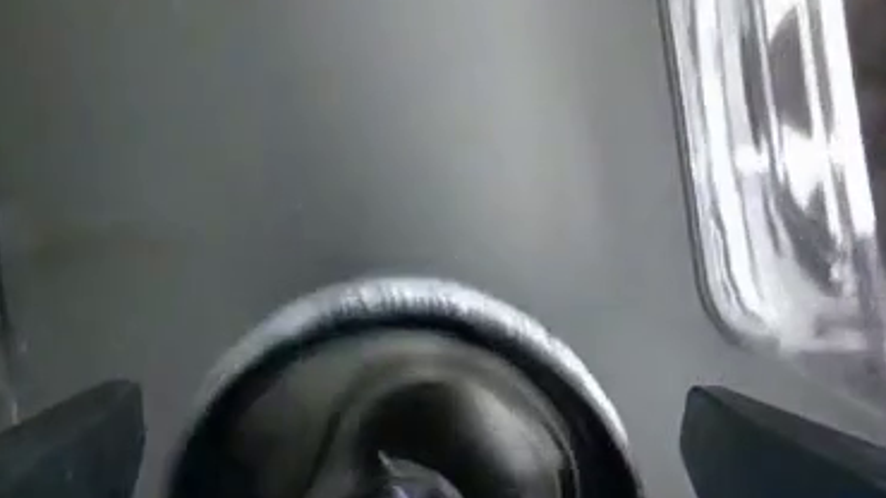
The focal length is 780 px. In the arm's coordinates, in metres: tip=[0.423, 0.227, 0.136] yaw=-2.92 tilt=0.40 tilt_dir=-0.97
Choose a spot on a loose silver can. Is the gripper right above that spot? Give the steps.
Loose silver can: at (398, 484)
Spot straight below the gripper: (419, 402)
Error right in the picture: about 0.000 m
Error up in the picture: about -0.006 m
Picture right, in the arm's axes = (cos(yaw), sin(yaw)) = (cos(-2.92), sin(-2.92)) = (-0.976, -0.220)
Picture up, in the arm's axes = (-sin(yaw), cos(yaw)) = (0.220, -0.976)
Move = error right * picture right + error up * picture up = 0.000 * (-0.976, -0.220) + (-0.006) * (0.220, -0.976) = (-0.001, 0.006) m
New position = tip + move = (0.423, 0.227) + (-0.001, 0.006) = (0.422, 0.233) m
Length of the move = sqrt((-0.001)^2 + 0.006^2) = 0.006 m
Lined up (within 0.02 m)? 0.006 < 0.02, so yes
